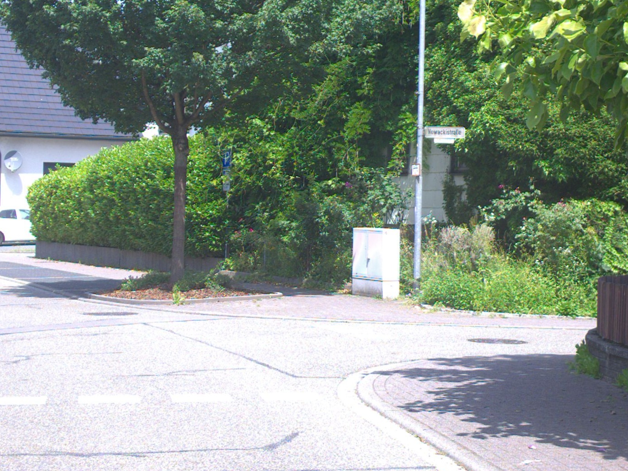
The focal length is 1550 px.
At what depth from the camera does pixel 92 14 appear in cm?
2346

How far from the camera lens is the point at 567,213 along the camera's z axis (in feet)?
80.7

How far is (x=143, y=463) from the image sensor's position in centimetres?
944

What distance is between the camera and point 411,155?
30.7 m

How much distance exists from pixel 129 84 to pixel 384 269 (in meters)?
5.27

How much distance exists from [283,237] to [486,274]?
320 inches

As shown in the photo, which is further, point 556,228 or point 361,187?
point 361,187

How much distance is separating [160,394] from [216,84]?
1151 cm

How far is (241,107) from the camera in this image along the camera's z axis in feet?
92.1

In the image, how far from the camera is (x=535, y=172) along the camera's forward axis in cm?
2575

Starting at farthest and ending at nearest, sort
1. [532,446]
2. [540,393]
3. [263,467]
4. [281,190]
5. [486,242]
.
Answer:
[281,190] > [486,242] > [540,393] > [532,446] > [263,467]

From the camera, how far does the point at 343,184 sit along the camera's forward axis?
32.0 m

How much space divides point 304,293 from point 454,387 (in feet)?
44.5

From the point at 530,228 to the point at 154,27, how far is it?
7064mm

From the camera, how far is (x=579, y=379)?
1379 cm

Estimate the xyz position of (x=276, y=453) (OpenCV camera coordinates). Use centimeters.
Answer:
(-24, 138, 985)

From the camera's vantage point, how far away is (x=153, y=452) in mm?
9919

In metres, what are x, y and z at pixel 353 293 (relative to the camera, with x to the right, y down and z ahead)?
(0.69, 1.00, 26.86)

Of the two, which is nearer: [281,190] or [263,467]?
[263,467]

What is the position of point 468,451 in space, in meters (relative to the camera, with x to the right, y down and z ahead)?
(0.97, 1.35, 9.78)

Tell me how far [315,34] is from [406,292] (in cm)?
478

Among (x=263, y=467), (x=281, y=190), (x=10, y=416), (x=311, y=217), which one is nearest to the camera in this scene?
(x=263, y=467)
